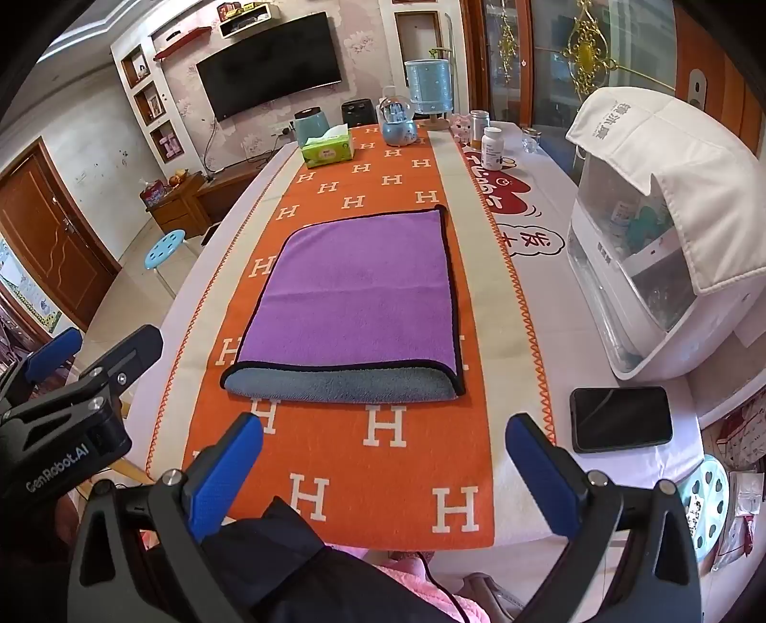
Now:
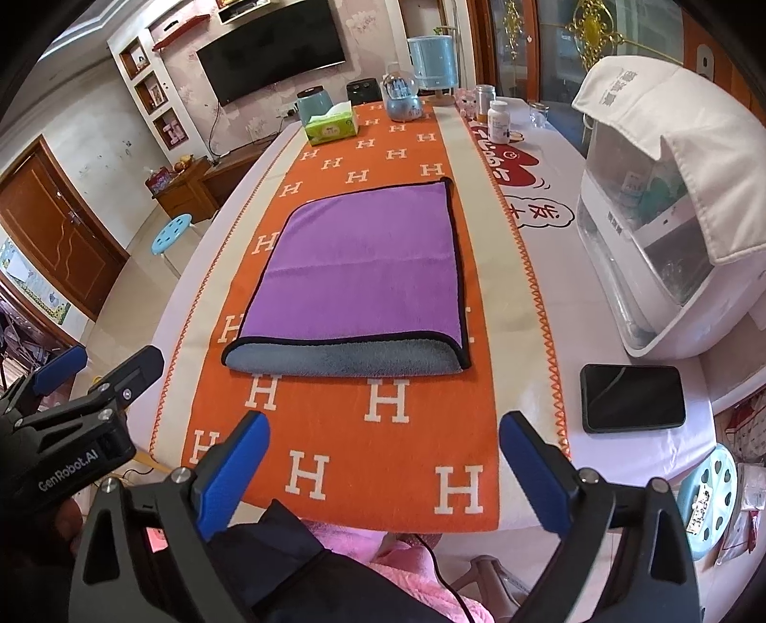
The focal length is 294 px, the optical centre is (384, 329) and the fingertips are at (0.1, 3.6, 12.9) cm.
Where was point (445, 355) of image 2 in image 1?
[441, 382]
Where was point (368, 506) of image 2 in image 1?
[369, 527]
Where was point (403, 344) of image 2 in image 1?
[400, 372]
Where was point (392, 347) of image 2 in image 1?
[390, 374]
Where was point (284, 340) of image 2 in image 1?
[282, 365]
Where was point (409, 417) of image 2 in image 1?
[407, 441]
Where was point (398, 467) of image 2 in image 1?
[397, 489]
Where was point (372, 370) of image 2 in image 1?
[370, 396]
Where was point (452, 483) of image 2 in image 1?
[449, 503]
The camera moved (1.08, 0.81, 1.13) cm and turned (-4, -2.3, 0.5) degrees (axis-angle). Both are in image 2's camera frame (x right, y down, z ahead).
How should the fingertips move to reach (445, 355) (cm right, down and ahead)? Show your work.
Same point in image 1: (441, 382)
Lens distortion: small
Corrected for the turn = (441, 382) rotated by (4, 2.3, -0.5) degrees = (453, 361)
Parallax in x = 453 - 445 = 8 px, too small to triangulate
Estimated depth ≈ 28.6 cm
Right of the camera = (x - centre x) · depth / focal length = (445 - 384) · 28.6 / 294 = 5.9 cm
Down from the camera = (y - centre y) · depth / focal length = (355 - 329) · 28.6 / 294 = 2.5 cm
From the fingertips = (right, down, depth) - fingertips = (5.9, 2.5, 28.6) - (0.1, 3.6, 12.9) = (5.8, -1.1, 15.7) cm
Is that point where the fingertips would close? no
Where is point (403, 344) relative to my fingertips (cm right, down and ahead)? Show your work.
Same point in image 1: (400, 372)
Lens distortion: small
Corrected for the turn = (400, 372) rotated by (4, 2.3, -0.5) degrees = (412, 351)
Parallax in x = 412 - 403 = 9 px, too small to triangulate
Estimated depth ≈ 30.1 cm
Right of the camera = (x - centre x) · depth / focal length = (403 - 384) · 30.1 / 294 = 1.9 cm
Down from the camera = (y - centre y) · depth / focal length = (344 - 329) · 30.1 / 294 = 1.5 cm
From the fingertips = (right, down, depth) - fingertips = (1.9, 1.5, 30.1) - (0.1, 3.6, 12.9) = (1.8, -2.1, 17.2) cm
Is that point where the fingertips would close? no
